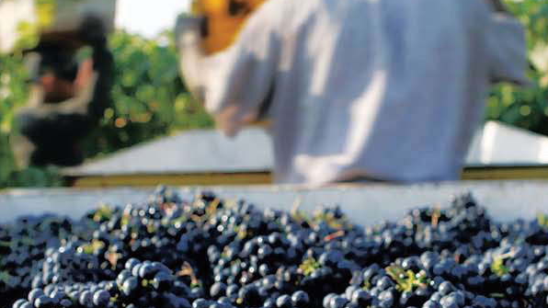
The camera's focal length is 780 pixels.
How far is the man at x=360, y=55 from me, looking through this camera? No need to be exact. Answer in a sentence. The depth is 1.6 m.
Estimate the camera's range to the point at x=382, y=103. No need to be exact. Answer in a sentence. Its depth is about 1.6 m.
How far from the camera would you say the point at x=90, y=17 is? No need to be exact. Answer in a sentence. Its depth is about 2.5 m.
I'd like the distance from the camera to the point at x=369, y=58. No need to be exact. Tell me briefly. 1.6 m or so.
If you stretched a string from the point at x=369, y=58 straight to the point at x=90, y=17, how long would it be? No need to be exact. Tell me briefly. 1.3 m
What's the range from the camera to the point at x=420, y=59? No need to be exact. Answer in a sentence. Its depth is about 1.6 m.
